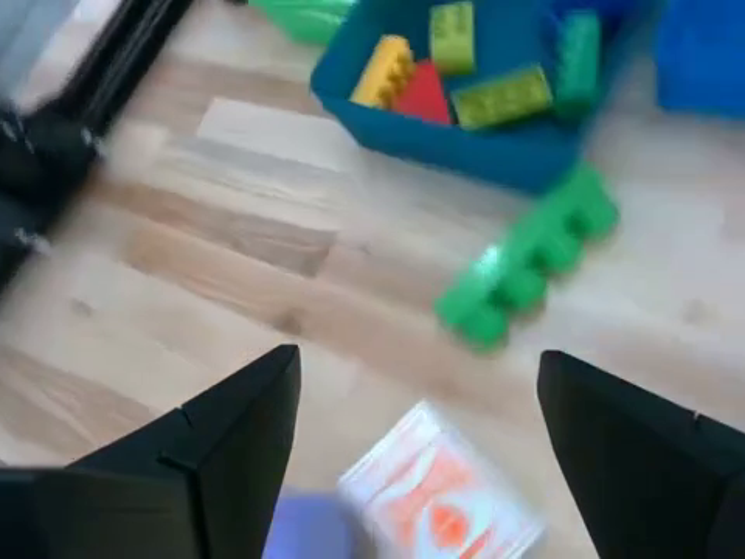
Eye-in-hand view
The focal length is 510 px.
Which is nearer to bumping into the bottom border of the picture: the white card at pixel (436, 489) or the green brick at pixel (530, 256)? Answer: the white card
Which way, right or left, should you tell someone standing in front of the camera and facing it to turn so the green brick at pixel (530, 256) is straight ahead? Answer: left
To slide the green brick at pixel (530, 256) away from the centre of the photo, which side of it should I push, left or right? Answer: left
